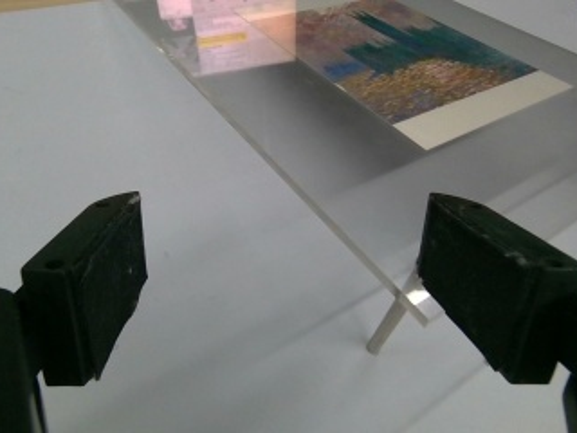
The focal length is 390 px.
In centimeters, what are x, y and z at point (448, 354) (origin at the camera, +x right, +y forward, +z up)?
(7.7, 19.5, -6.7)

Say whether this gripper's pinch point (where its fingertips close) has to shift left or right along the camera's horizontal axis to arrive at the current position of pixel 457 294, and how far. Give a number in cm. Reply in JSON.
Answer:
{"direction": "right", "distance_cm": 4.1}

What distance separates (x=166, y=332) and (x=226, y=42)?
0.223m

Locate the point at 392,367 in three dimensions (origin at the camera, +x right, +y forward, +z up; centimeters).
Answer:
(4.8, 18.5, -7.0)

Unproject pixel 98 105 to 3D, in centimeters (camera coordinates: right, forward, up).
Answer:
(-11.8, 23.4, 6.9)

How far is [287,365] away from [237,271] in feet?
0.165

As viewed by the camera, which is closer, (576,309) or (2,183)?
(576,309)

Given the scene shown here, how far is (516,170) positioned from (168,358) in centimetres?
25.9

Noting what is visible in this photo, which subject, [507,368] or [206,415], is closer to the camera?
[507,368]

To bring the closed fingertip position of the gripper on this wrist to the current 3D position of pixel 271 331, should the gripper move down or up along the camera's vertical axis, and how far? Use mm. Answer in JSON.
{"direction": "down", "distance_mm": 58}

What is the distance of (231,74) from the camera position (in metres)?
0.275

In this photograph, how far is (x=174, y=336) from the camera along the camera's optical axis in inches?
6.66

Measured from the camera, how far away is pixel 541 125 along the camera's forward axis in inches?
12.66

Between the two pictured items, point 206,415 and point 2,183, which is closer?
point 206,415

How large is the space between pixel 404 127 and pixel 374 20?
131mm

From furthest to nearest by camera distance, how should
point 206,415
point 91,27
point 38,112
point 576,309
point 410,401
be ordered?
point 91,27 > point 38,112 > point 410,401 > point 206,415 > point 576,309

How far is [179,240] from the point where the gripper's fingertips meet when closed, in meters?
0.104

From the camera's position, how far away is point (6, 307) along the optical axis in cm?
6.3

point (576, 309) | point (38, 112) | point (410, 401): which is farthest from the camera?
point (38, 112)

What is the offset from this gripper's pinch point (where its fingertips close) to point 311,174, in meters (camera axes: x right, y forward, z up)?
(0.017, 0.132, 0.021)

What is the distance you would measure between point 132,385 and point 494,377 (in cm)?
16.7

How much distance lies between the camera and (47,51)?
9.84 inches

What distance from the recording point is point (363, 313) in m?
0.197

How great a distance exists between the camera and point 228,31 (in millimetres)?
303

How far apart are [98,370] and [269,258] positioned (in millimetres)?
133

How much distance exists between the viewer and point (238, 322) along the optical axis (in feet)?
0.591

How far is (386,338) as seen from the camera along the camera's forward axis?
18.4 centimetres
